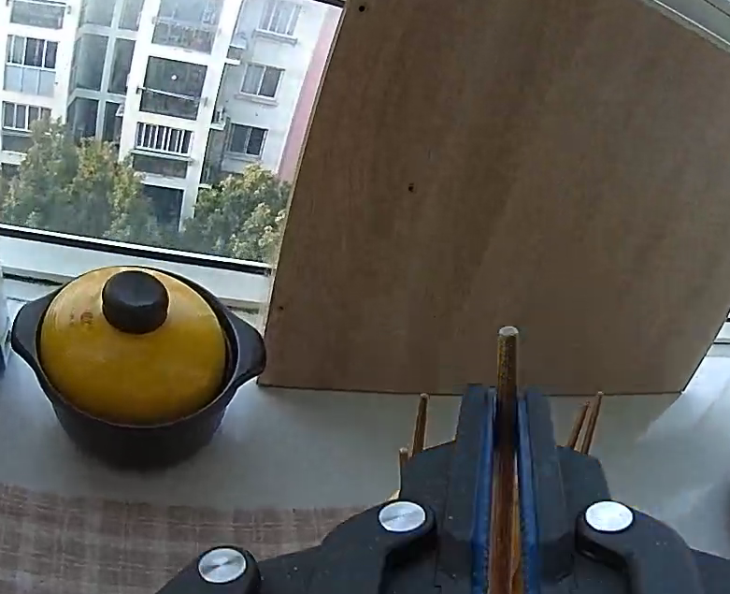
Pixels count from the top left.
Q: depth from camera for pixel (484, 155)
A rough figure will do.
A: 17 in
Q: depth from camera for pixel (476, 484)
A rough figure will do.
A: 3 in
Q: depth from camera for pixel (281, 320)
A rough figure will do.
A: 19 in
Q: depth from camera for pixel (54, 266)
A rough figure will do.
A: 21 in
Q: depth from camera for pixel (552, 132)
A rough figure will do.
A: 17 in
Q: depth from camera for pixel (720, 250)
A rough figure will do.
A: 22 in
